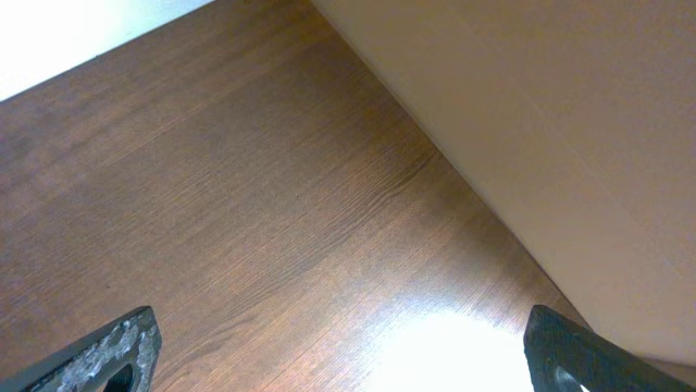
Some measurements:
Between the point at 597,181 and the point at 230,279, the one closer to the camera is the point at 597,181.
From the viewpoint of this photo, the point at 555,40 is 330 millimetres away.
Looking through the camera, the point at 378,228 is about 513 millimetres away.
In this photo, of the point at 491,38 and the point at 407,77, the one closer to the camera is the point at 491,38.
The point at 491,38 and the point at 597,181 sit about 194 millimetres from each other.
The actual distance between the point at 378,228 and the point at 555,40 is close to 305 millimetres.
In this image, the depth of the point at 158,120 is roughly 488 millimetres.
